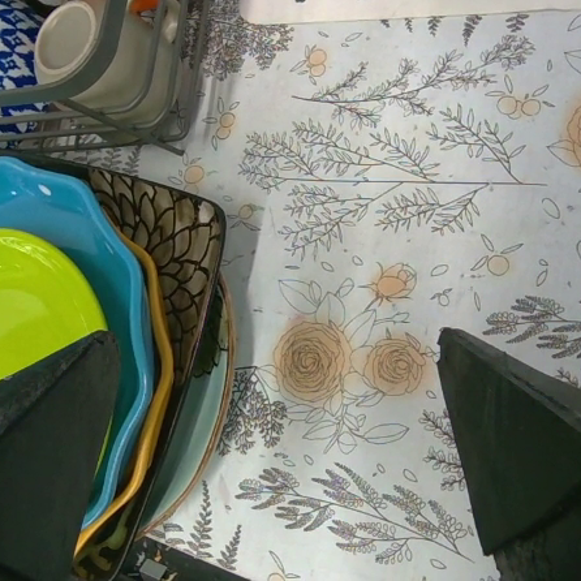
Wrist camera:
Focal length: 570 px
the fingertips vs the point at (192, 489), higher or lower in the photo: higher
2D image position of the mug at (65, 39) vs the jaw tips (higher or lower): higher
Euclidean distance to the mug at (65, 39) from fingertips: 8.6 in
